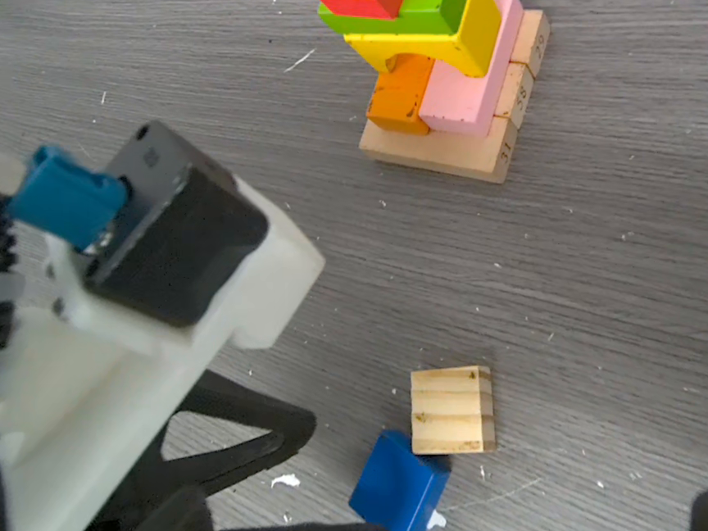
point (594, 66) / point (619, 470) distance (metres) = 0.154
point (678, 112) / point (583, 367) distance (metres) = 0.103
point (78, 188) / point (123, 43) distance (metres) = 0.383
point (594, 66) depth value (metres) = 0.223
point (583, 367) camera depth (metres) = 0.204
point (78, 188) depth value (metres) = 0.115
point (123, 43) distance from lens (metres) = 0.447
